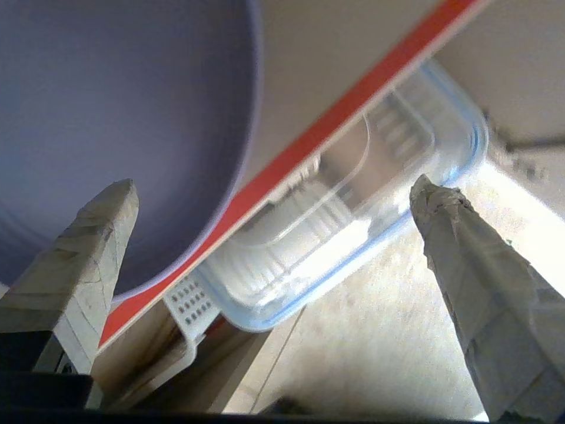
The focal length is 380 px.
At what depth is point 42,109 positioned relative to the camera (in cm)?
18.6

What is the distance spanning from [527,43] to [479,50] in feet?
0.187

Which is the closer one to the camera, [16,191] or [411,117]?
[16,191]

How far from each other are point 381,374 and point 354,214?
422mm

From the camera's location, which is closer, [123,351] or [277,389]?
[123,351]

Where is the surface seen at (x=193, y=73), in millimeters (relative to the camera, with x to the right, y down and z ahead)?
(-38, -59, 159)

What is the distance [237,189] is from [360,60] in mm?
72

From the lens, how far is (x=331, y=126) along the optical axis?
156 millimetres

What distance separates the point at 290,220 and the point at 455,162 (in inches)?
6.00

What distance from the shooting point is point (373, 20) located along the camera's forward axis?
0.145m

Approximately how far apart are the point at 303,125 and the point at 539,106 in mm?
213

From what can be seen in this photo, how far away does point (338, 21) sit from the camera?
148mm

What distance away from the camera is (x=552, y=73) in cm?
23.2

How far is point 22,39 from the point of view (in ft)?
0.600

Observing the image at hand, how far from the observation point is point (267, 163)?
161mm

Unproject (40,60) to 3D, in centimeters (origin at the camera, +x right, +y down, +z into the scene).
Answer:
(-12.4, -7.8, 18.2)

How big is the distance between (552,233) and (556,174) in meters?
0.270

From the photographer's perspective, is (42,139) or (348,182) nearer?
(42,139)

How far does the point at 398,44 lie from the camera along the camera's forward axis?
145mm

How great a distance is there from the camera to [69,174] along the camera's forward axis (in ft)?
0.609

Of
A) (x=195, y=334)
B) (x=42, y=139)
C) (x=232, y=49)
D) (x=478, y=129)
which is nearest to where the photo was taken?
(x=232, y=49)

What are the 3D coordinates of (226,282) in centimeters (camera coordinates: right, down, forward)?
(-5.8, 7.3, 38.8)

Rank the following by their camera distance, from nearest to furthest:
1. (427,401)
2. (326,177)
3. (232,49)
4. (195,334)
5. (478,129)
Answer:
(232,49)
(478,129)
(326,177)
(195,334)
(427,401)
